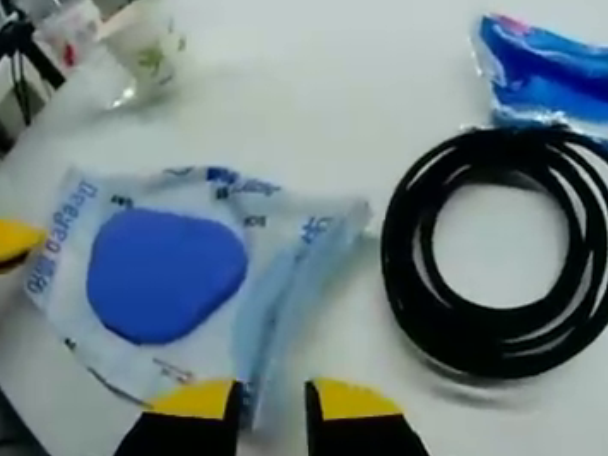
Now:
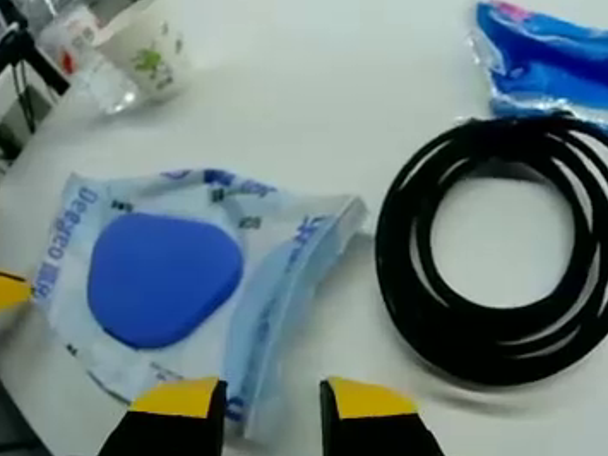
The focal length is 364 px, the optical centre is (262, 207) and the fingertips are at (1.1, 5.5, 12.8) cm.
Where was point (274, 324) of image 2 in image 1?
[281, 322]
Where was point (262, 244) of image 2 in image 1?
[268, 242]
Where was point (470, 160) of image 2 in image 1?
[471, 167]
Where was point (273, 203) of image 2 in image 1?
[278, 202]
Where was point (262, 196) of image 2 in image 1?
[268, 195]
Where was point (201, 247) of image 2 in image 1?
[204, 244]
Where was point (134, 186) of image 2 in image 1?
[136, 180]
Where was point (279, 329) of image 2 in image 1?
[285, 327]
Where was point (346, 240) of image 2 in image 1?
[351, 241]
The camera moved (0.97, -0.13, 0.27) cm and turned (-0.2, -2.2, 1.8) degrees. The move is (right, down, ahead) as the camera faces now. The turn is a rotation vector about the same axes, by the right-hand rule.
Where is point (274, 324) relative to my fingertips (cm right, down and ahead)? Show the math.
Match in image 1: (281, 322)
Lens distortion: small
Without the rotation = (281, 322) rotated by (0.2, 2.2, -1.8) degrees = (299, 320)
Disparity in x = 299 - 274 = 25 px
Pixels from centre = 299 - 262 = 37 px
Depth = (focal length · move right - pixels from centre · move ahead) / disparity = (364 · 0.97 - 37 · 0.27) / 25 = (353.08 - 9.99) / 25 = 343.09 / 25 = 13.7 cm
Right of the camera ≈ 0.5 cm
Down from the camera ≈ 4.6 cm
From the fingertips = (right, down, depth) - fingertips = (0.5, 4.6, 13.7) - (1.1, 5.5, 12.8) = (-0.6, -0.9, 0.9) cm
Between the fingers? maybe
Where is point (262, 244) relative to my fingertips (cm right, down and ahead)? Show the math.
Match in image 1: (268, 242)
Lens distortion: small
Without the rotation = (268, 242) rotated by (0.2, 2.2, -1.8) degrees = (283, 240)
Disparity in x = 283 - 262 = 21 px
Pixels from centre = 283 - 262 = 21 px
Depth = (focal length · move right - pixels from centre · move ahead) / disparity = (364 · 0.97 - 21 · 0.27) / 21 = (353.08 - 5.67) / 21 = 347.41 / 21 = 16.5 cm
Right of the camera = (x - centre x) · depth / focal length = (262 - 262) · 16.5 / 364 = 0.0 cm
Down from the camera = (y - centre y) · depth / focal length = (244 - 207) · 16.5 / 364 = 1.7 cm
From the fingertips = (right, down, depth) - fingertips = (0.0, 1.7, 16.5) - (1.1, 5.5, 12.8) = (-1.1, -3.8, 3.7) cm
Between the fingers? no
